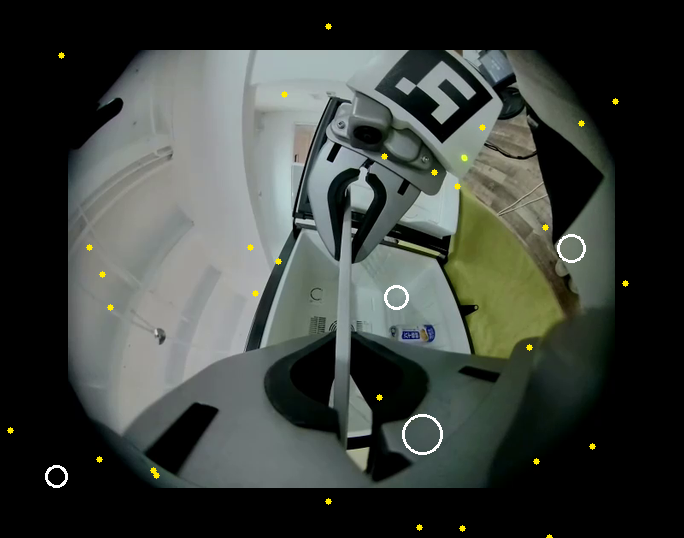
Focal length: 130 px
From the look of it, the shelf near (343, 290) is 4.0 in from the camera.
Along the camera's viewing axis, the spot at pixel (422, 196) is 10.5 in out.
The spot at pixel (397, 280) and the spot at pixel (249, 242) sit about 87.9 in from each other.
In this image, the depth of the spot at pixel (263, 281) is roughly 94.2 in.
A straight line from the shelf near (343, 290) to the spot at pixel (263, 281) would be 110.9 in long.
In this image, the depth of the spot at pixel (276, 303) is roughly 7.3 in.
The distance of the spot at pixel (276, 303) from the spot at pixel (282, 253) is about 4.2 in.
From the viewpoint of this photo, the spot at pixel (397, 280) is 17.2 in away.
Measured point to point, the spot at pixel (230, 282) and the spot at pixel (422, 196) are 126.3 in apart.
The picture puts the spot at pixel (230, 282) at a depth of 86.3 in.
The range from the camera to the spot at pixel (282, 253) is 9.6 in.
